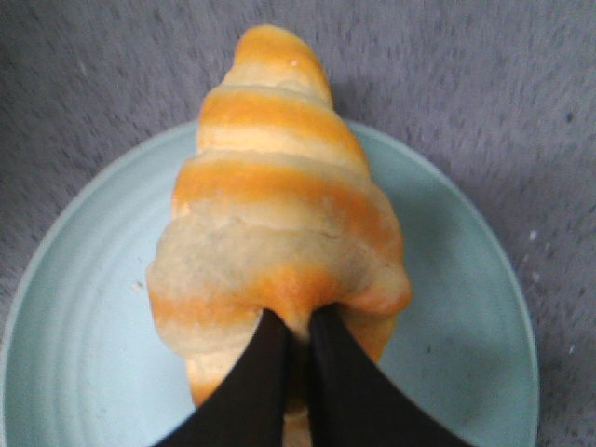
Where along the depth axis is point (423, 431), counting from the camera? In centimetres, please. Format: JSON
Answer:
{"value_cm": 6.3}
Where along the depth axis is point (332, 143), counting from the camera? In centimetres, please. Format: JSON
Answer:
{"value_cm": 12.7}
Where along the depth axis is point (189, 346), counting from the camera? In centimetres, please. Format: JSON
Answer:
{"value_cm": 11.1}
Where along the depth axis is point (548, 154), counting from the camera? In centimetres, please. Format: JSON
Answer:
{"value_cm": 22.9}
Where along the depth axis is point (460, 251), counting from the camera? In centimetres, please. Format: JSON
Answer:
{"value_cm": 19.5}
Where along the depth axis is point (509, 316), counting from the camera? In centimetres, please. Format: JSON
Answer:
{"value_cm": 18.1}
